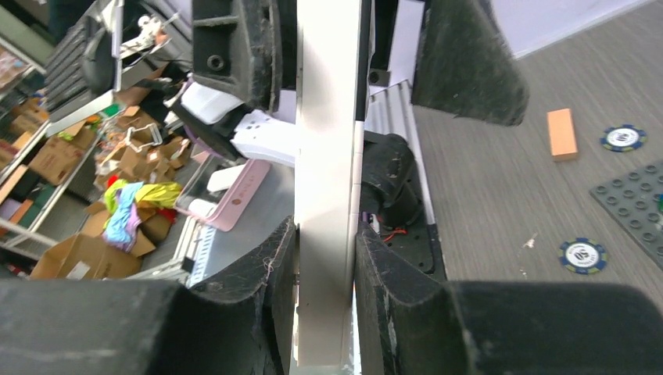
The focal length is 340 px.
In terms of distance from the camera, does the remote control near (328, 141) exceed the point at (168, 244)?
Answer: No.
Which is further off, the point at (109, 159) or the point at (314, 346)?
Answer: The point at (109, 159) sits farther back.
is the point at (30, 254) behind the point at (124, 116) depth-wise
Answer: No.
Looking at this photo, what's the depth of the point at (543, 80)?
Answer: 1.6 feet from the camera.
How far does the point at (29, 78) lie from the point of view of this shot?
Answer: Approximately 10.3 feet.
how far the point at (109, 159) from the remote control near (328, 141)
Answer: That's roughly 12.3 feet.
